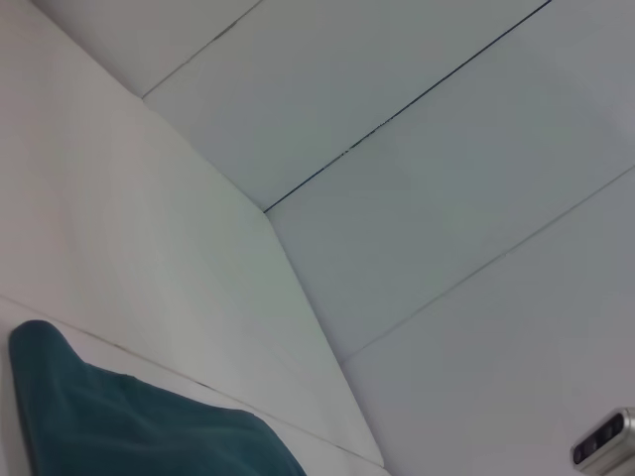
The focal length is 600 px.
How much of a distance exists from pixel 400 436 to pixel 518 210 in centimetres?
42.5

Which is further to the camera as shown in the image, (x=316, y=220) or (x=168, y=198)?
(x=316, y=220)

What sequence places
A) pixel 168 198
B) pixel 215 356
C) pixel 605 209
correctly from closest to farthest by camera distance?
1. pixel 215 356
2. pixel 168 198
3. pixel 605 209

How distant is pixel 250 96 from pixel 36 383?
77.6 centimetres

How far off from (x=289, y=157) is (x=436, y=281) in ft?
1.25

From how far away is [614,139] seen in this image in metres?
1.00

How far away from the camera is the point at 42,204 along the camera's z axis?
512 millimetres

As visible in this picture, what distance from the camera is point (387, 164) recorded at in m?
1.19

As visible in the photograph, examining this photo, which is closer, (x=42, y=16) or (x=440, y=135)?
(x=42, y=16)

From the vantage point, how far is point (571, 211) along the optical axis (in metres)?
0.99

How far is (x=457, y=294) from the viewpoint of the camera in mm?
1023

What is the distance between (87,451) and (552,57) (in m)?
1.05

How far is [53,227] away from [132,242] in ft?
0.40

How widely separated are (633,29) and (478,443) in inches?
30.00

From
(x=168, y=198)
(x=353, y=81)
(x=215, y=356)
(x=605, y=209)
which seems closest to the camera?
(x=215, y=356)

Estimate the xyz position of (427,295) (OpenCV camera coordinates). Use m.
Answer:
(0.201, 0.091, 1.048)

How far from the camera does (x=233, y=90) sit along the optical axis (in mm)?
1044

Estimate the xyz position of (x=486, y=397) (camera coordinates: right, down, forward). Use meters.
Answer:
(0.268, 0.237, 0.931)

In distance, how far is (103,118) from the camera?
0.78 metres

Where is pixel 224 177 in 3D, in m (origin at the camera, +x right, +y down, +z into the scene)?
(-0.167, -0.127, 1.169)

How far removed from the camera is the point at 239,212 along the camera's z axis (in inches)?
43.41

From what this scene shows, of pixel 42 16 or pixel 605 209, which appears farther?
pixel 605 209

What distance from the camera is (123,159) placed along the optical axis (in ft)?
2.46
